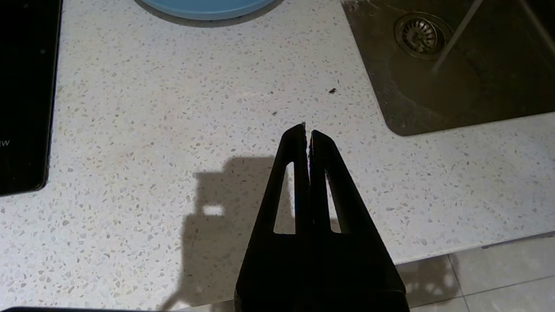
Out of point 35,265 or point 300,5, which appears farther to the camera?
point 300,5

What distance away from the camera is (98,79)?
0.27 metres

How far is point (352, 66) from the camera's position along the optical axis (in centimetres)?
29.9

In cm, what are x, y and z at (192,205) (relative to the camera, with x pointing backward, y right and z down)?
(-23.7, -6.3, 3.7)

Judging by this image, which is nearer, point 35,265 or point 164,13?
point 35,265

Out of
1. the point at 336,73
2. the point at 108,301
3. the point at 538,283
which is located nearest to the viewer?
the point at 108,301

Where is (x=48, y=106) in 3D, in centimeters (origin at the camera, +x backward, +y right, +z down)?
(-25.5, -18.6, -4.1)

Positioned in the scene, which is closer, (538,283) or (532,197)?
(532,197)

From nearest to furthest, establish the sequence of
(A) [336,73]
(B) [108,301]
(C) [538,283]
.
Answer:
(B) [108,301]
(A) [336,73]
(C) [538,283]

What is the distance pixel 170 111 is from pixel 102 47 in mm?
94

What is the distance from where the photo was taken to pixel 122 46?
0.937ft

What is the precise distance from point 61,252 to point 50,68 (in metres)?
0.16

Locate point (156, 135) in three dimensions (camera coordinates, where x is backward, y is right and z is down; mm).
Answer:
(-256, -97, -17)

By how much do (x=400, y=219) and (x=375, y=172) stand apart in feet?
0.13

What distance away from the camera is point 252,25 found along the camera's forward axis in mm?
309

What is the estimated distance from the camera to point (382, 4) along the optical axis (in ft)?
1.13

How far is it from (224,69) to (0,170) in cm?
18.9

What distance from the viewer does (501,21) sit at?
0.36 meters

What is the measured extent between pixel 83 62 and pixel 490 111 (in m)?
0.37

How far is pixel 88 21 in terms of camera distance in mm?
294

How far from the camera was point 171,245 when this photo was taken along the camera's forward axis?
22.7cm

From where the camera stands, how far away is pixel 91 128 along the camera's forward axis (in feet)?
0.83

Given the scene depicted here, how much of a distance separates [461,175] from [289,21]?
0.21 meters
